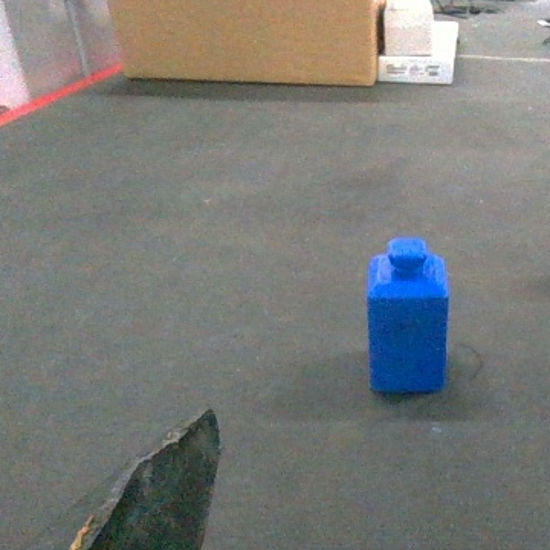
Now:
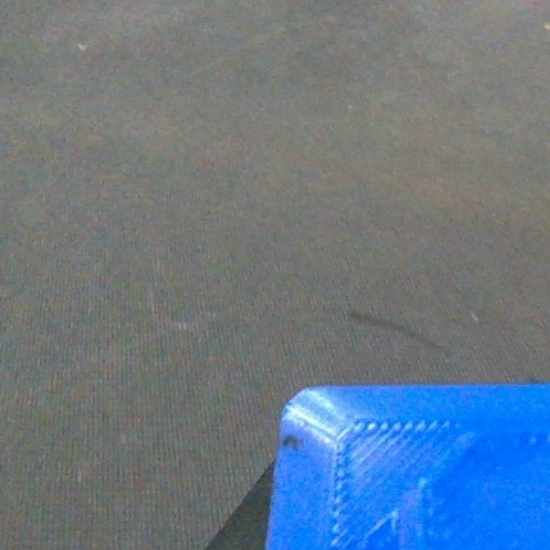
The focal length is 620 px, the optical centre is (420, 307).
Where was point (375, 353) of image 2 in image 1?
hidden
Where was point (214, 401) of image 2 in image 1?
[304, 345]
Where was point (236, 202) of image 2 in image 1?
[307, 272]
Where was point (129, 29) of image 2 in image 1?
[232, 193]
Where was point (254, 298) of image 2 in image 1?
[320, 309]
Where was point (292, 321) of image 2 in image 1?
[341, 318]
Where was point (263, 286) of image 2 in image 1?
[325, 305]
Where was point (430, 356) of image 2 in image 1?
hidden
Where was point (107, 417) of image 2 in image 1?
[251, 350]
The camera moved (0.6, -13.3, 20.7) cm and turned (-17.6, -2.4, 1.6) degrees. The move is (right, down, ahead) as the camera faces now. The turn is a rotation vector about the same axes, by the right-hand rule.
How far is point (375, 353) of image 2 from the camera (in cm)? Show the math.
Same point in image 1: hidden, so can't triangulate
Estimated depth ≈ 21.8 cm
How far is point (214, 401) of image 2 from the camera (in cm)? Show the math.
Same point in image 1: (304, 345)
Lens distortion: small
With the camera's turn undone = (304, 345) rotated by (17.6, 2.4, -1.6) degrees = (326, 155)
Shift in y = 155 - 401 = -246 px
Pixels from centre = 155 - 307 = -152 px
Depth = (focal length · move down - pixels from centre · move ahead) / shift = (620 · (-13.3) - (-152) · 20.7) / (-246) = (-8246 - (-3146.4)) / (-246) = -5099.6 / (-246) = 20.7 cm
